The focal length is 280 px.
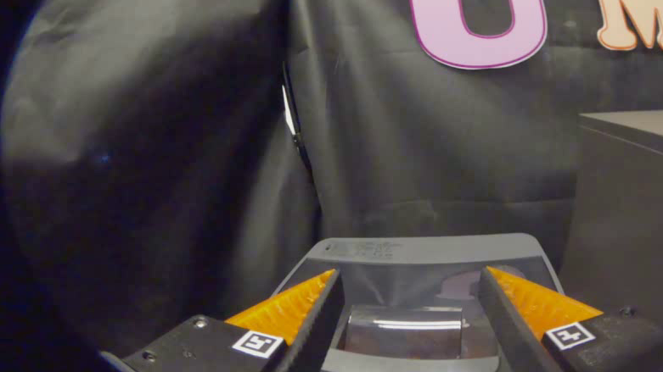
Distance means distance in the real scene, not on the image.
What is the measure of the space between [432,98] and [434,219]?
0.587 feet

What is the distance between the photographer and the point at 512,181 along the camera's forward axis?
0.290 m

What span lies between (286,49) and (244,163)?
186mm

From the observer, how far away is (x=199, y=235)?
358mm

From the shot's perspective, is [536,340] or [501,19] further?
[501,19]

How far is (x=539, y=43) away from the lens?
0.670 feet

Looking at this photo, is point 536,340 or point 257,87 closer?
point 536,340

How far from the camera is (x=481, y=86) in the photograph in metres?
0.260

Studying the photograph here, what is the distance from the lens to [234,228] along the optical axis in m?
0.378

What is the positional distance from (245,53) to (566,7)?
41.1 cm

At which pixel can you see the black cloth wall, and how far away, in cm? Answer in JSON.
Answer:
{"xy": [203, 98], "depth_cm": 31.8}

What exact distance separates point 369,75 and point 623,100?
334 millimetres

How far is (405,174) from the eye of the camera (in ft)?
1.118

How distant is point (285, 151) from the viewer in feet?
1.225

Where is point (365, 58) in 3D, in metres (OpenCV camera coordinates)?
(0.033, -0.175, 0.303)

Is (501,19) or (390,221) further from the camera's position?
(390,221)

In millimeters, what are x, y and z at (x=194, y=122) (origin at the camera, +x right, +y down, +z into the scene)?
(-186, -86, 327)

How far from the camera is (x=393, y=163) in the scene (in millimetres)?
341

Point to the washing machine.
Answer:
(415, 249)
